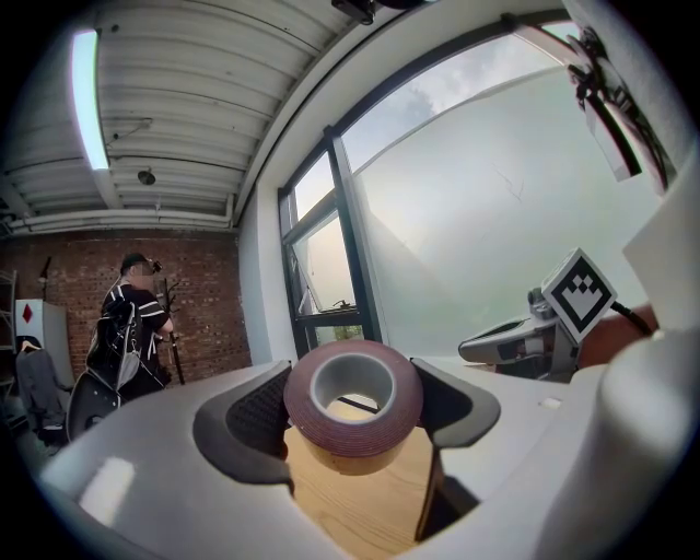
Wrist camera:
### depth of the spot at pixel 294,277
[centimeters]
The spot at pixel 294,277 is at a depth of 158.4 centimeters.

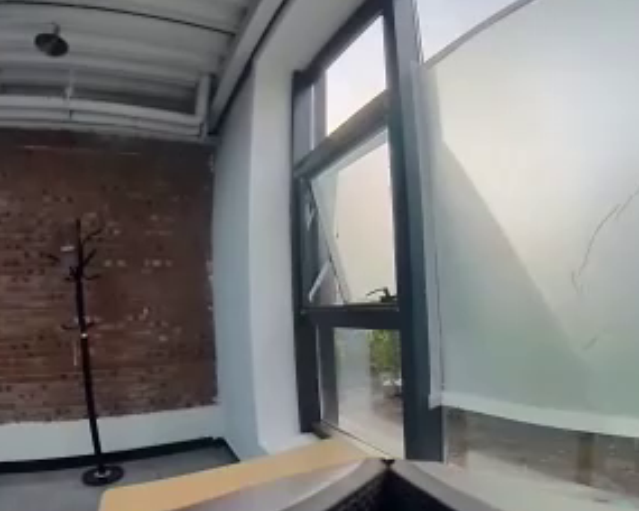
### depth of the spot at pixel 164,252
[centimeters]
The spot at pixel 164,252 is at a depth of 261.8 centimeters.

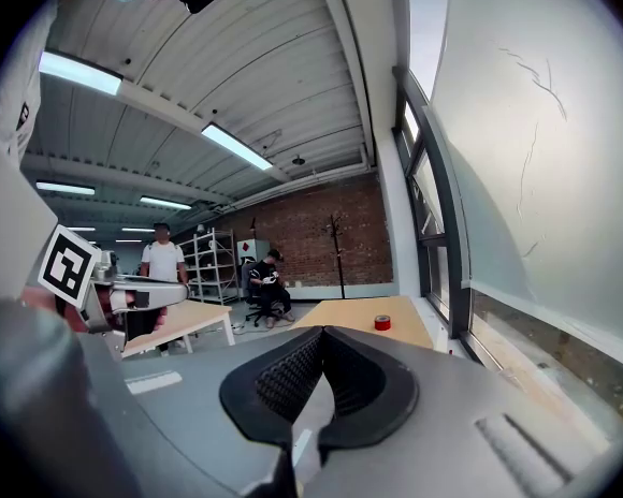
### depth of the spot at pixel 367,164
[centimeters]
The spot at pixel 367,164 is at a depth of 252.4 centimeters.

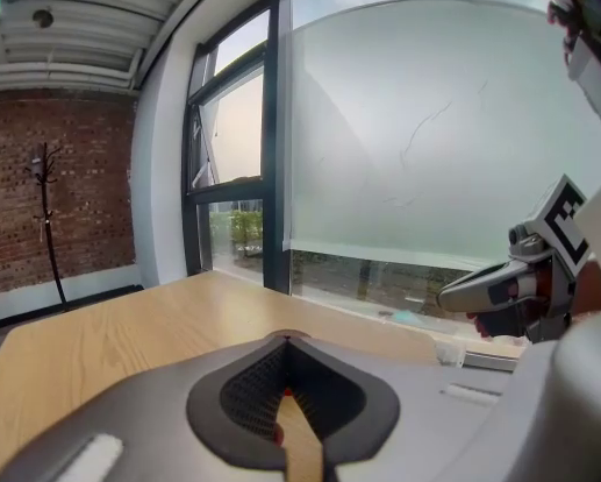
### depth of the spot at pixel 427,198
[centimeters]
The spot at pixel 427,198 is at a depth of 54.4 centimeters.

